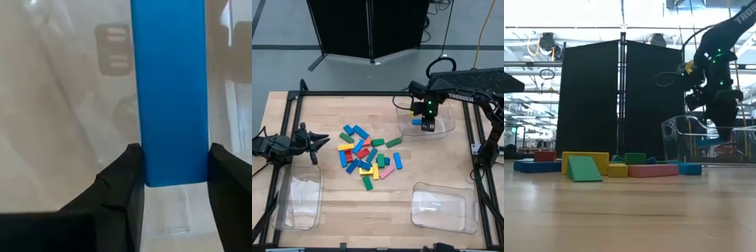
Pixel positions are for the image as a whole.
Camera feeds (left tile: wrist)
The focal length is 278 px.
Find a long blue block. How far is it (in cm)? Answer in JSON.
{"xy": [172, 70], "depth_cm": 9.2}
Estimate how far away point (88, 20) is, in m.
0.150
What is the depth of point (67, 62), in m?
0.160
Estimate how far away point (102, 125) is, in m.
0.173
